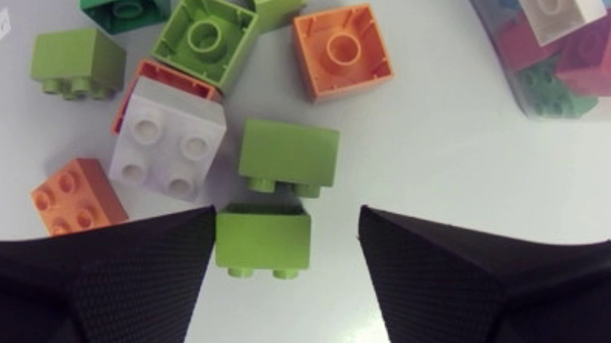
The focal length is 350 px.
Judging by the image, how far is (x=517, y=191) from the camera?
15.6 cm

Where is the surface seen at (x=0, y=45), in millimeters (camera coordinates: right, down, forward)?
(-170, -63, 130)

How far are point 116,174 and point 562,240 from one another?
0.724 ft

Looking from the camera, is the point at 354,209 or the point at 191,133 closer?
the point at 191,133

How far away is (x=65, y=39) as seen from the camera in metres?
0.10

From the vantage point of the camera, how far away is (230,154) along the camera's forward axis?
143 mm

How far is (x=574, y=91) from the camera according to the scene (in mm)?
110

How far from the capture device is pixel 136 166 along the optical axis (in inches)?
4.05

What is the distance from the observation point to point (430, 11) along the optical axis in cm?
15.0

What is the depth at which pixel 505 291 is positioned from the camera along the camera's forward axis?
0.05m

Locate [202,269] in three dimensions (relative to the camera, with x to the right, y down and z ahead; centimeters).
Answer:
(-3.2, 3.2, 10.5)

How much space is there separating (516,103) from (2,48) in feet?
0.92

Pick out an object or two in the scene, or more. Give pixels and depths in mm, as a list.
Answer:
- neighbour lime brick (287,157): 114 mm

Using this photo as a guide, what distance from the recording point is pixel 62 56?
0.10m

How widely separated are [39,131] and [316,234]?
0.14 meters

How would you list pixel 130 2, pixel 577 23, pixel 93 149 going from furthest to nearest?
pixel 93 149 > pixel 130 2 > pixel 577 23

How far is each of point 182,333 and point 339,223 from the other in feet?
0.26

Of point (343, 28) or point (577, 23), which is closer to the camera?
point (577, 23)
